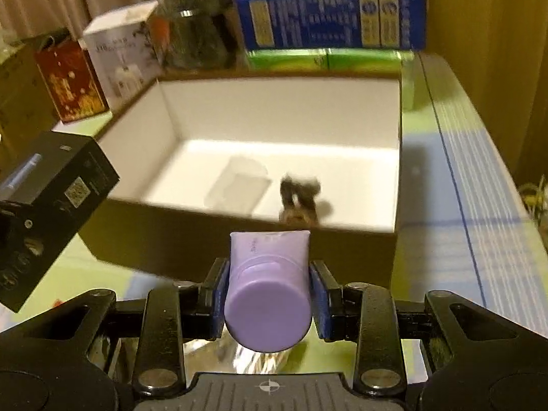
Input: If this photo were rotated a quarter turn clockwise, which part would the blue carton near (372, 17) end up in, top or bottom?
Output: Bottom.
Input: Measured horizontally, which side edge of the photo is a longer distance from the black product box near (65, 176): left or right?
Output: Right.
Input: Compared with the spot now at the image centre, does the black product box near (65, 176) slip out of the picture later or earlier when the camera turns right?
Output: Earlier.
